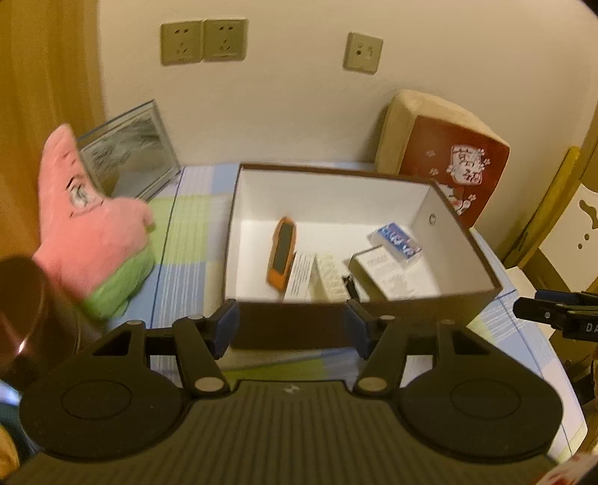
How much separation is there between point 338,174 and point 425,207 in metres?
0.186

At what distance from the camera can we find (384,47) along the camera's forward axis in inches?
19.58

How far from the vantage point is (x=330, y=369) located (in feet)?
1.038

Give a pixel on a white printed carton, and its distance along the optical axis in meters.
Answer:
[385, 271], 0.392 meters

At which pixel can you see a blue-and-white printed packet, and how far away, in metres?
[399, 240], 0.452 metres

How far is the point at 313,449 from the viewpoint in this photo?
0.134 ft

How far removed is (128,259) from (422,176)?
50.8cm

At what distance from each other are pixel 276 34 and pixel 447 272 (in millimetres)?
545

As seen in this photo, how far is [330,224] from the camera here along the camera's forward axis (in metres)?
0.506

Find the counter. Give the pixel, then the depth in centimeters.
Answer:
[194, 224], 47.0 centimeters

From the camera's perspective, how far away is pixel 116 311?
30.5 centimetres

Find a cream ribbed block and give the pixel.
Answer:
[331,278]

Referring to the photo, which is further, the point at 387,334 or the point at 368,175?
the point at 368,175

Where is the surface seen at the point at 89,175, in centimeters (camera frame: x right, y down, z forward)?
(-32.6, -9.9, 35.6)

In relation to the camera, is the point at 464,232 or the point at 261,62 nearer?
the point at 464,232

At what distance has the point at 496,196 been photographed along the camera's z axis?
97.2cm

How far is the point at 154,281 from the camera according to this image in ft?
1.228

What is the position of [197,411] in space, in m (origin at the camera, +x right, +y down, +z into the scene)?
(-0.021, 0.038, 0.049)

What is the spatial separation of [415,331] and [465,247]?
352 mm

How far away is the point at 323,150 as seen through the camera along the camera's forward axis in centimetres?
66.2

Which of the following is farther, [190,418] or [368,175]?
[368,175]
